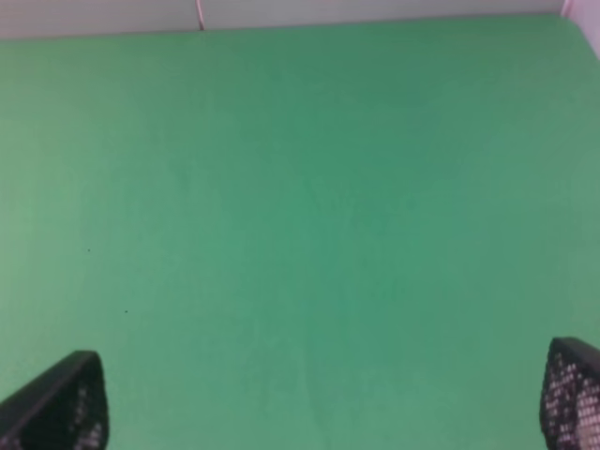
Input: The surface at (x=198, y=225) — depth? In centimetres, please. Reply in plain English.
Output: About 47.3 centimeters.
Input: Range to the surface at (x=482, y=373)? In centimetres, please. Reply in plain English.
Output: It's 39.1 centimeters away.
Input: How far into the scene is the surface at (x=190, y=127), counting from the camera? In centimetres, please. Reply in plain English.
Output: Approximately 55.2 centimeters.
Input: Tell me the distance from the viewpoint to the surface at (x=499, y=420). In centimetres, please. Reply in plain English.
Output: 37.1 centimeters from the camera.
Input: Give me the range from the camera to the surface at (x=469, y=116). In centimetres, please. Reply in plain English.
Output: Around 56.5 centimeters.
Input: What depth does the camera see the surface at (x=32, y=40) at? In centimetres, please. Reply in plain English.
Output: Its depth is about 64.0 centimeters.
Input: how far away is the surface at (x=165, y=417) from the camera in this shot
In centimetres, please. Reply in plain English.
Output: About 36.9 centimeters.
